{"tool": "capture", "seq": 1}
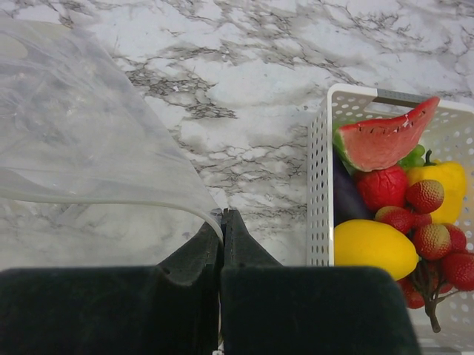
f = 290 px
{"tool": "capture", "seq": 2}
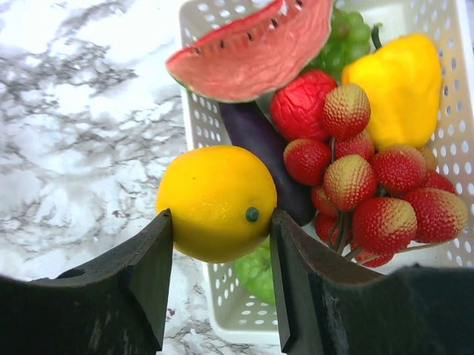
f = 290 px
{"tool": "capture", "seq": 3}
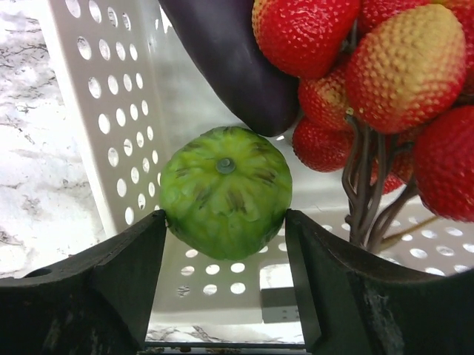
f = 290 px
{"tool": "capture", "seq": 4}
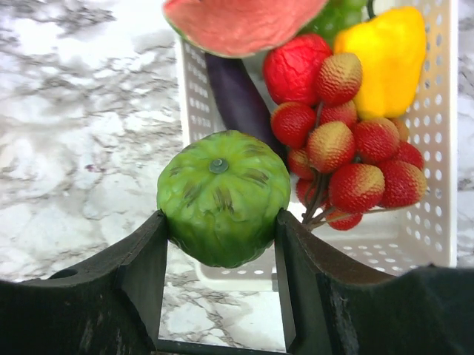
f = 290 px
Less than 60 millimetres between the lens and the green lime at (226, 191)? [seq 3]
no

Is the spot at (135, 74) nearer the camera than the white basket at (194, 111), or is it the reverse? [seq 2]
the white basket at (194, 111)

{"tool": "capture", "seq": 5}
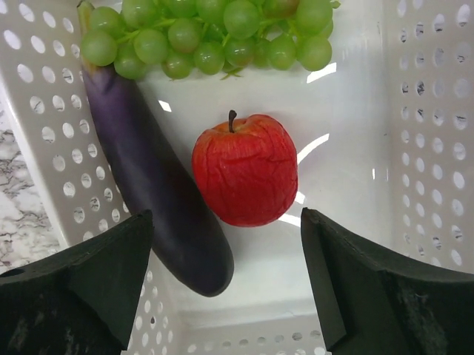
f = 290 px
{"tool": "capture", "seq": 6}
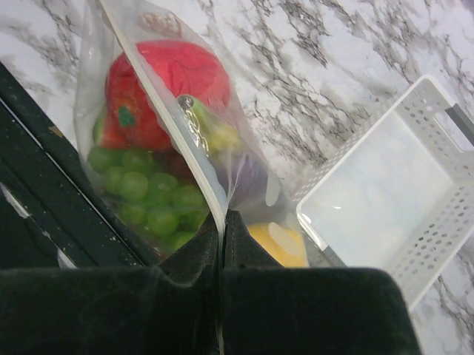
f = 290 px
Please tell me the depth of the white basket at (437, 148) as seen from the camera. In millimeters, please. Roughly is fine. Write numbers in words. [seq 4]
two hundred thirty millimetres

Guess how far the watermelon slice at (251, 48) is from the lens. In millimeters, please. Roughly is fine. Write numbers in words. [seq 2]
two hundred twenty-two millimetres

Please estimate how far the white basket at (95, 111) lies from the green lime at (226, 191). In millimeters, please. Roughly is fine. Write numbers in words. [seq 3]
sixty-four millimetres

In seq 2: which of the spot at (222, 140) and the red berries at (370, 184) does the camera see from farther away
the spot at (222, 140)

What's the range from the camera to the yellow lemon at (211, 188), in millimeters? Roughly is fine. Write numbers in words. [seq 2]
one hundred thirty-one millimetres

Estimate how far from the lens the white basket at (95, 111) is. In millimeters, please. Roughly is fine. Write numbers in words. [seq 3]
one hundred seventeen millimetres

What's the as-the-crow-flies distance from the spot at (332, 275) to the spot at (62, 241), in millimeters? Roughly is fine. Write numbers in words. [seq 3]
two hundred twenty-five millimetres

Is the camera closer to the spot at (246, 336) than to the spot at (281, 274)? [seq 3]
no

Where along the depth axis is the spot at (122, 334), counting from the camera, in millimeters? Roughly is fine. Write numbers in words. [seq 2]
sixty-nine millimetres

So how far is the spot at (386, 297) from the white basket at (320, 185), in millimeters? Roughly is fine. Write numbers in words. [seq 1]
three hundred twenty-three millimetres

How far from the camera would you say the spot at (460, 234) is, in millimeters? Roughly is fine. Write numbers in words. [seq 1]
three hundred twenty-three millimetres

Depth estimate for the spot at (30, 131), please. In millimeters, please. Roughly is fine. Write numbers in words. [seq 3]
one hundred ninety-six millimetres

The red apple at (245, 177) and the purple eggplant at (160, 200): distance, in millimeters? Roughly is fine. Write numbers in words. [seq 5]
fifty-nine millimetres

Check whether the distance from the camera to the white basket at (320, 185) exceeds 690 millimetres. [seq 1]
no

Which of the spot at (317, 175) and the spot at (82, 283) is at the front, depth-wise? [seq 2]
the spot at (82, 283)

